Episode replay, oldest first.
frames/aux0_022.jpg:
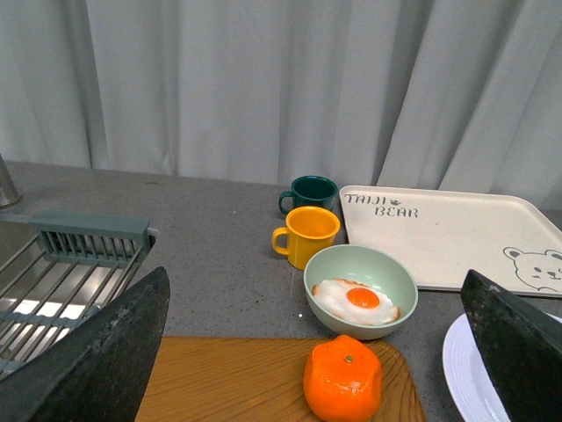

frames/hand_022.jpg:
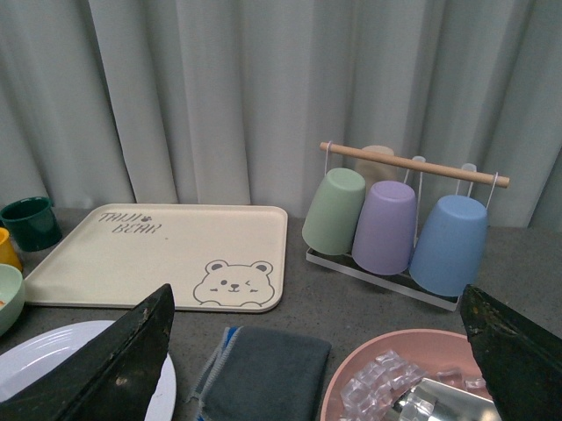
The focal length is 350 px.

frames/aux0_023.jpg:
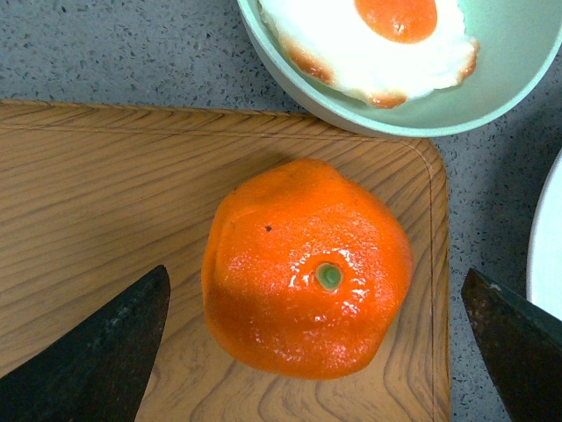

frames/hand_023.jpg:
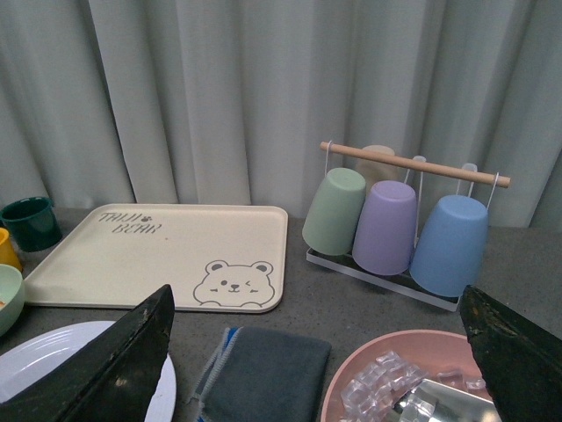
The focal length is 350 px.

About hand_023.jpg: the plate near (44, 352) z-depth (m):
0.406
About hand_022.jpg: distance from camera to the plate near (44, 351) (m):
0.405
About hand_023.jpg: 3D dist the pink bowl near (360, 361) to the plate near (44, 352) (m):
0.363
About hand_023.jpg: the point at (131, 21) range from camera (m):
0.518
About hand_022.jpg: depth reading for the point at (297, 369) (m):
0.377
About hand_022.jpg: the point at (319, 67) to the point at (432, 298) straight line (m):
0.381
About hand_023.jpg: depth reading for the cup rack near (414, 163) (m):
0.486
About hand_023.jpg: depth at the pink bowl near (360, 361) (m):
0.303
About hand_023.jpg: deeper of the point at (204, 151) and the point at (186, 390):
point at (204, 151)
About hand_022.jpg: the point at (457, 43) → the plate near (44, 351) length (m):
0.721
